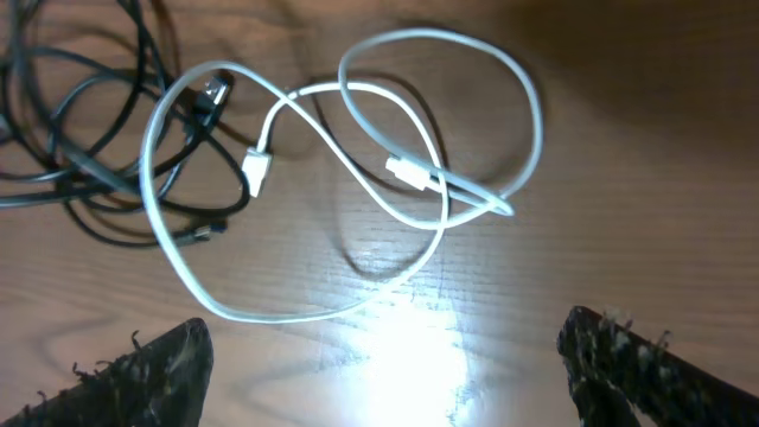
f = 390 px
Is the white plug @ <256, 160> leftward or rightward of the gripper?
Confirmed: left.
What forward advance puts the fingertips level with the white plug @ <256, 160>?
It's 14.5 centimeters.
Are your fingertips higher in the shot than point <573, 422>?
Yes.
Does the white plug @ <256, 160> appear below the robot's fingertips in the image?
No.
